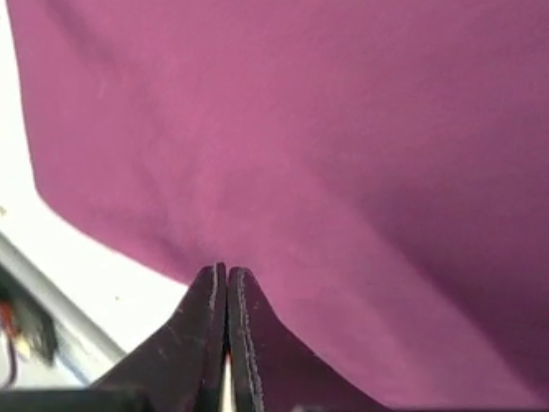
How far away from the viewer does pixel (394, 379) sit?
7.0 in
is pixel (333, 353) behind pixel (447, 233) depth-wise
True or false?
true
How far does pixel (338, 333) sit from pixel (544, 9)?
4.1 in
